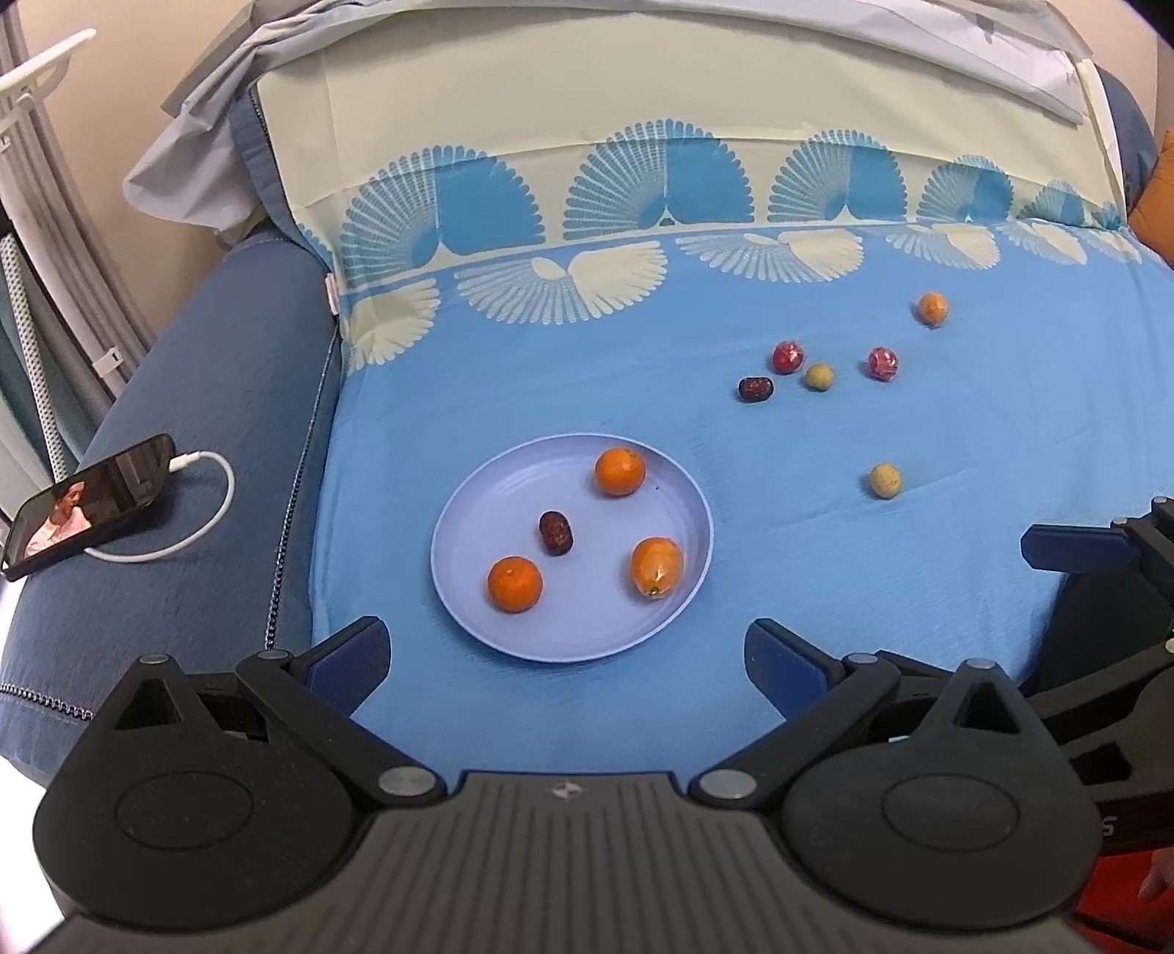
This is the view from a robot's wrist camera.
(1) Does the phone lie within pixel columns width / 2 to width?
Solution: no
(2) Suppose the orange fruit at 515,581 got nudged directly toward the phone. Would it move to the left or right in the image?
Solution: left
